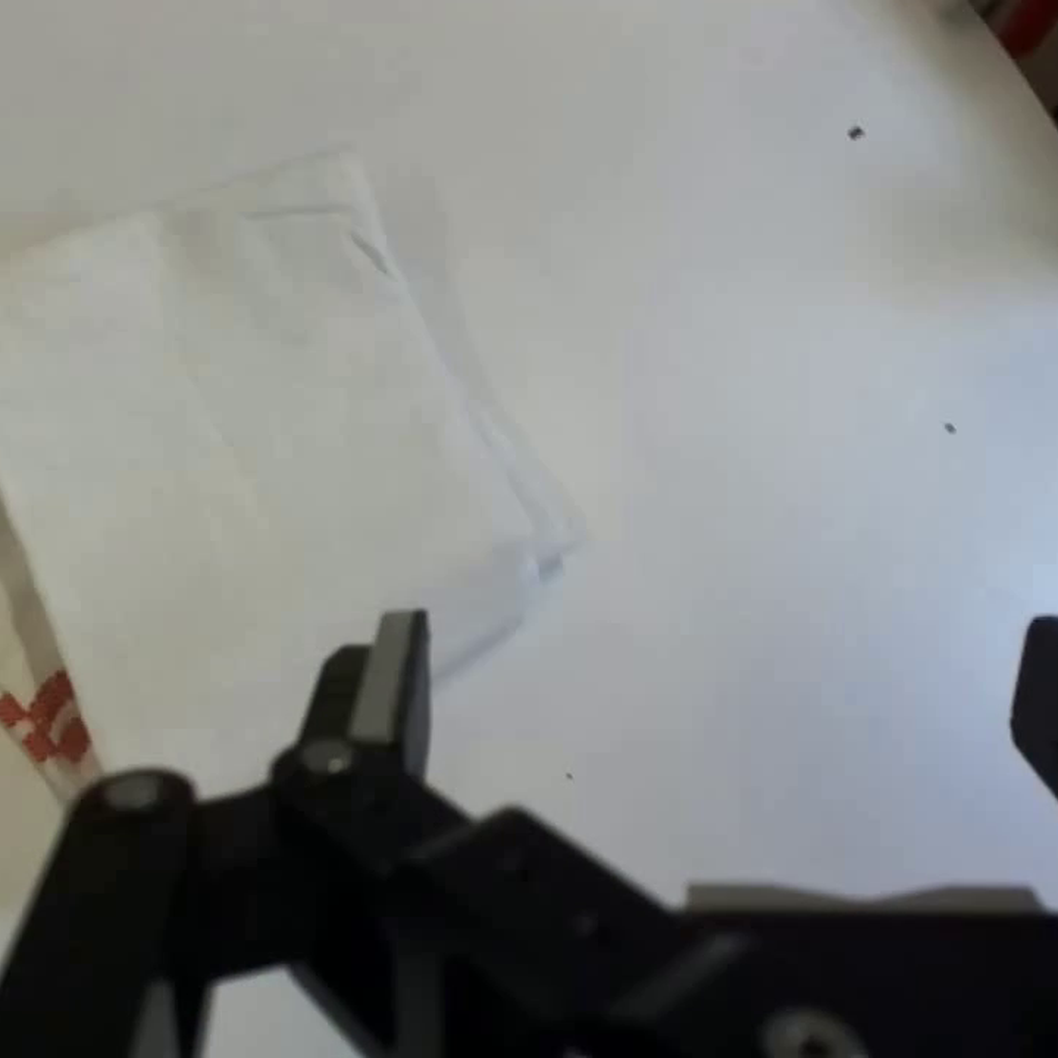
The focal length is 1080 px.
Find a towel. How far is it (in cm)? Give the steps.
Position in the image: (252, 425)
Edges: (30, 557), (481, 376)
Size in pixels = √((481 - 30)² + (557 - 376)²) = 486 px
True size ≈ 16.4 cm
Depth = focal length · true size / size in pixels = 1080 · 16.4 / 486 = 36.4 cm
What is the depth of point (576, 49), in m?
0.47
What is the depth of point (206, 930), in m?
0.11
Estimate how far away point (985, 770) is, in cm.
36.7
